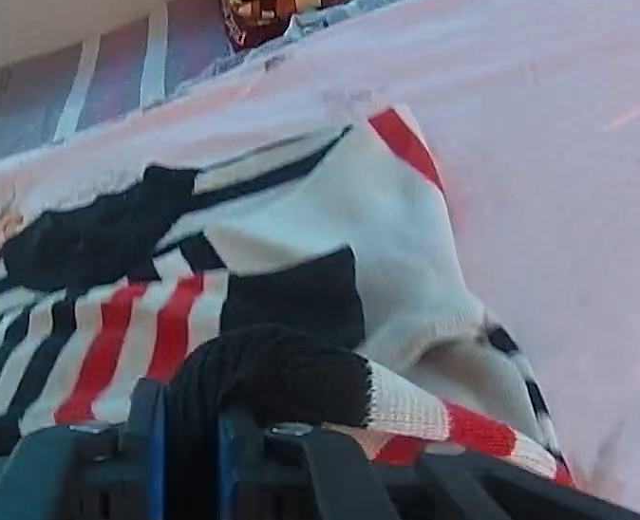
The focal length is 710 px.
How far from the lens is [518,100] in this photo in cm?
45.0

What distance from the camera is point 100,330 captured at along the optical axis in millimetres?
372

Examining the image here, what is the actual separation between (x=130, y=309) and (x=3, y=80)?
174.8 cm

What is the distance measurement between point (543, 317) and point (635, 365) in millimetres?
52

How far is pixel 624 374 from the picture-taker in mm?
282

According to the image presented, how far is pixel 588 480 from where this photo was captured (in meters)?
0.253

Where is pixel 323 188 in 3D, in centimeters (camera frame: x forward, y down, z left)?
(42.0, -4.2, -0.2)

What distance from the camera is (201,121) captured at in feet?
1.854

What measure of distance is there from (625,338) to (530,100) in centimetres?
20.7

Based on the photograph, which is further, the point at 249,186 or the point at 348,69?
the point at 348,69

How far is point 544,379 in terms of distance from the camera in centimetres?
29.4

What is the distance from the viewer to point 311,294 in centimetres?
35.4

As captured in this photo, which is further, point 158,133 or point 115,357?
point 158,133

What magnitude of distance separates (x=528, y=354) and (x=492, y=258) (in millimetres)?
66

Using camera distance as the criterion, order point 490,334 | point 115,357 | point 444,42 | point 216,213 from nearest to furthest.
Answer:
point 490,334
point 115,357
point 216,213
point 444,42

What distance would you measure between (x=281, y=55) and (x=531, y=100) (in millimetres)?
247

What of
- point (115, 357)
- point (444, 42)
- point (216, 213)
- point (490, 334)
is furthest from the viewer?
point (444, 42)

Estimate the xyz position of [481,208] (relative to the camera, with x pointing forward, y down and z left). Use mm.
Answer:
(388, -28, -91)

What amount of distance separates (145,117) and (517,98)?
0.322 m

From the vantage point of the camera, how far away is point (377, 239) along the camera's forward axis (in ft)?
1.214

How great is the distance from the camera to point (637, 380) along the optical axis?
27.7 centimetres

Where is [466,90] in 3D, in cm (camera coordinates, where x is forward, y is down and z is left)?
(48.1, -11.7, -10.5)

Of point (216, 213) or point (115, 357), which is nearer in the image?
point (115, 357)
